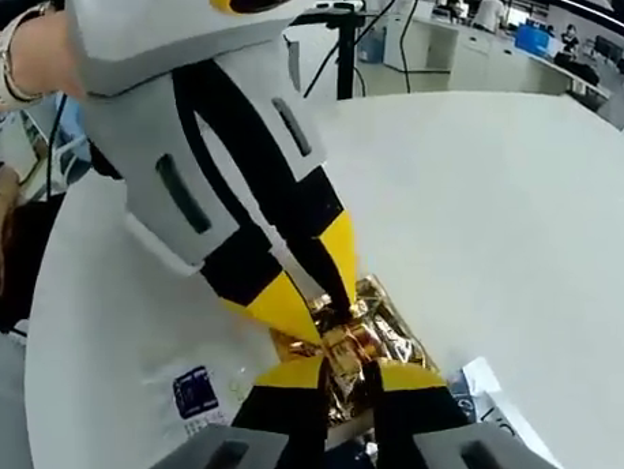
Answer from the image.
Looking at this photo, is the point at column 318, row 222 or the point at column 438, row 0 farther from where the picture was taken?
point at column 438, row 0

How far is the point at column 398, row 387 from where the picture was taken, in millimeters? Number only.
81

What's the as-the-crow-flies distance from the point at column 438, row 0 to the point at column 398, row 387, in millimeters? Number only.
5313

Which lies at a shorter distance from the camera: the point at column 555, row 149 or the point at column 435, row 220?
point at column 435, row 220

Say how far the point at column 503, row 134 is from the point at column 353, row 63. Measure in millimeters. Number only.
364

